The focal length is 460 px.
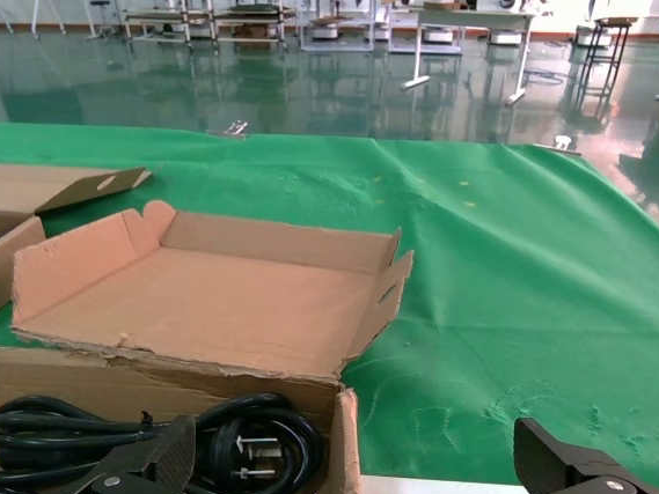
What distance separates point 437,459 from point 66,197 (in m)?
0.402

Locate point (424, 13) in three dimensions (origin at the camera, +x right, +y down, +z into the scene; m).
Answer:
(0.573, -1.411, 2.693)

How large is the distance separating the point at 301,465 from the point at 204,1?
5.428 m

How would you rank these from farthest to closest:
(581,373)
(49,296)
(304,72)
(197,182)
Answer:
(304,72), (197,182), (49,296), (581,373)

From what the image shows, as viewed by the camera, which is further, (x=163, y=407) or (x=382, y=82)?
(x=382, y=82)

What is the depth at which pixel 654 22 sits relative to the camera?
4.213 metres

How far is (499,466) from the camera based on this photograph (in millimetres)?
256

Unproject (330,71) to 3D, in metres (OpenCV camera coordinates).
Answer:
(0.011, -1.490, 3.821)

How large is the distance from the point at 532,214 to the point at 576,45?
15.965 feet

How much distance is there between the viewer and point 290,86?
3.487 meters

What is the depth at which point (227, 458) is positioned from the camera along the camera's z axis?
22.6cm

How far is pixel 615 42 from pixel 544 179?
430.7 centimetres

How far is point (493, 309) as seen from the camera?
368mm

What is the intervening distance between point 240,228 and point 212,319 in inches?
5.53

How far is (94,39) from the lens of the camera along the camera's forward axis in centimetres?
511.1

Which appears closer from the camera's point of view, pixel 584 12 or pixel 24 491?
pixel 24 491

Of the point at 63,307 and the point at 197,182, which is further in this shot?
the point at 197,182

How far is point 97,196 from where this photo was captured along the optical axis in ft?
1.617

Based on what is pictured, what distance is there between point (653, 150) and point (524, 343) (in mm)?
2719

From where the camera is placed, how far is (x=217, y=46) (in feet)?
15.268

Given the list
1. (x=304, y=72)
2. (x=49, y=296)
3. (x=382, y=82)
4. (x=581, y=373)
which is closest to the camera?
(x=581, y=373)

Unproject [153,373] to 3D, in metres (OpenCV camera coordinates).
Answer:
(-0.109, 0.078, 0.283)

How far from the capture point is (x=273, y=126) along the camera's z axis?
111.20 inches
